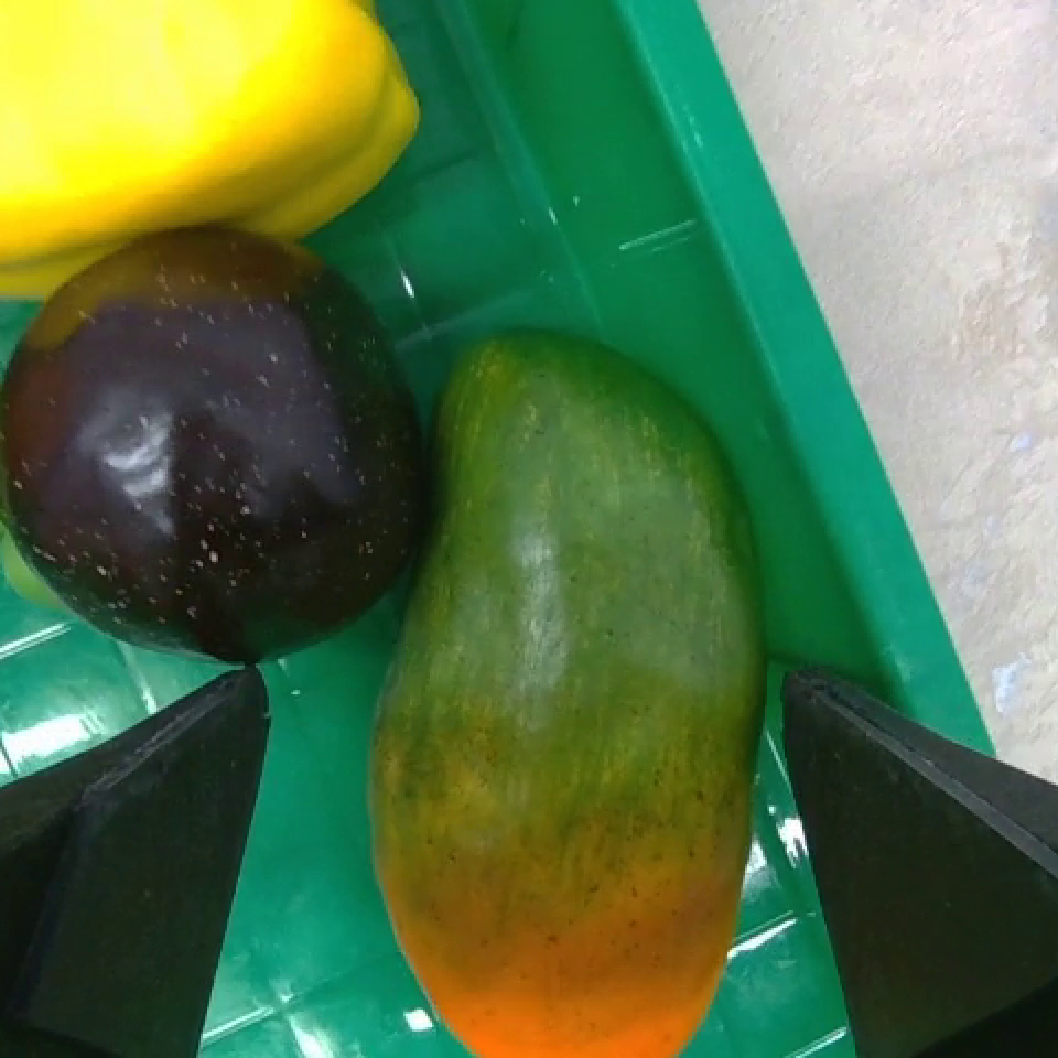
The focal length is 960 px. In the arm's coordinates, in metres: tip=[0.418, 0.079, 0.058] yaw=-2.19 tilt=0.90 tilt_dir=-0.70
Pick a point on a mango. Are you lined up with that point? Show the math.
Mango: at (571, 596)
Going straight down, the gripper lands at: (525, 711)
Gap right in the picture: about 0.006 m
Gap up in the picture: about 0.018 m
Picture right, in the arm's axes = (cos(yaw), sin(yaw)) = (cos(-2.19), sin(-2.19)) = (-0.580, -0.814)
Picture up, in the arm's axes = (-sin(yaw), cos(yaw)) = (0.814, -0.580)
Move = gap right * picture right + gap up * picture up = 0.006 * (-0.580, -0.814) + 0.018 * (0.814, -0.580) = (0.011, -0.015) m
Goal = tip + move = (0.418, 0.079) + (0.011, -0.015) = (0.429, 0.064) m
Length of the move = sqrt(0.011^2 + (-0.015)^2) = 0.019 m
Lined up (within 0.02 m)? 0.019 < 0.02, so yes
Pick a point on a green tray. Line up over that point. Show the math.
Green tray: at (776, 441)
Going straight down, the gripper lands at: (525, 711)
Gap right in the picture: about 0.035 m
Gap up in the picture: about 0.040 m
Picture right, in the arm's axes = (cos(yaw), sin(yaw)) = (cos(-2.19), sin(-2.19)) = (-0.580, -0.814)
Picture up, in the arm's axes = (-sin(yaw), cos(yaw)) = (0.814, -0.580)
Move = gap right * picture right + gap up * picture up = 0.035 * (-0.580, -0.814) + 0.040 * (0.814, -0.580) = (0.012, -0.052) m
Goal = tip + move = (0.418, 0.079) + (0.012, -0.052) = (0.430, 0.027) m
Length of the move = sqrt(0.012^2 + (-0.052)^2) = 0.053 m
Lined up already (within 0.02 m)? 0.053 >= 0.02, so no
